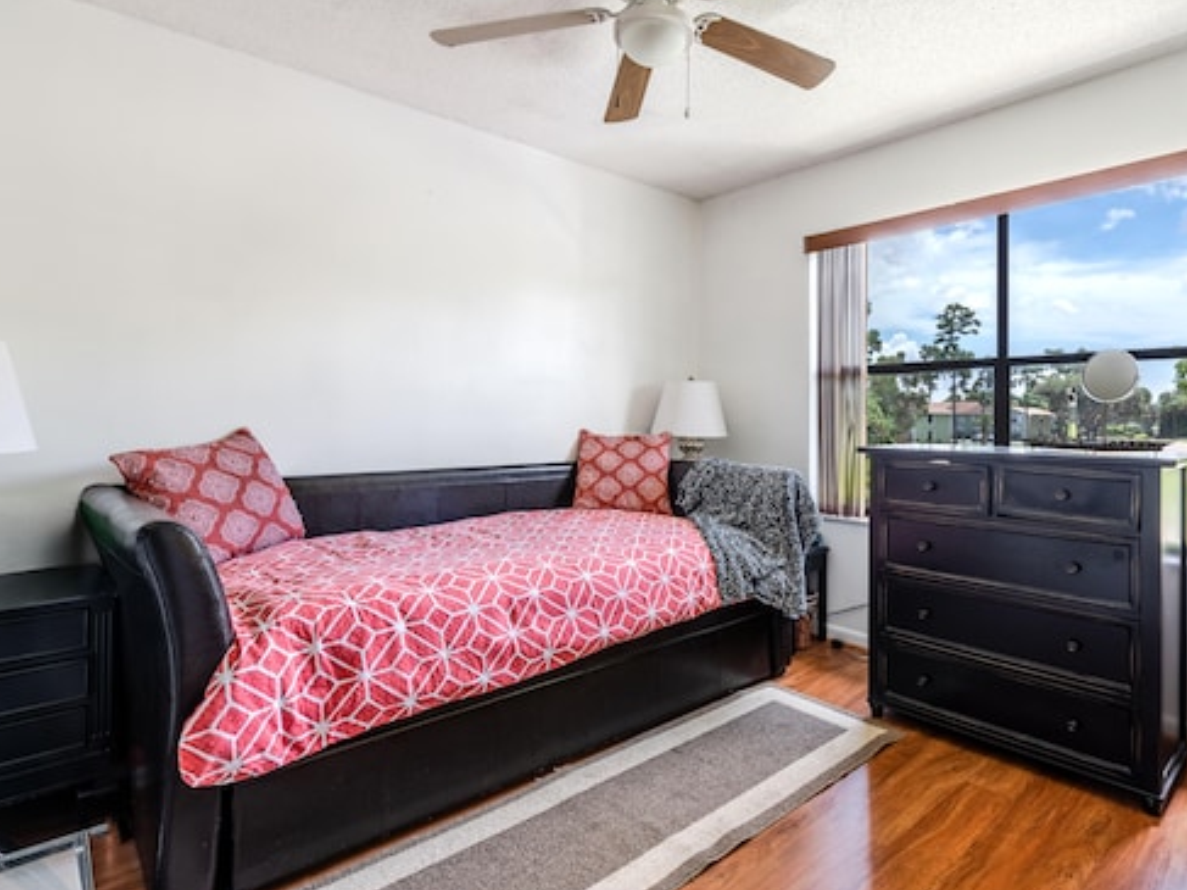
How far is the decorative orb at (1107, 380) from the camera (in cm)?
233.4
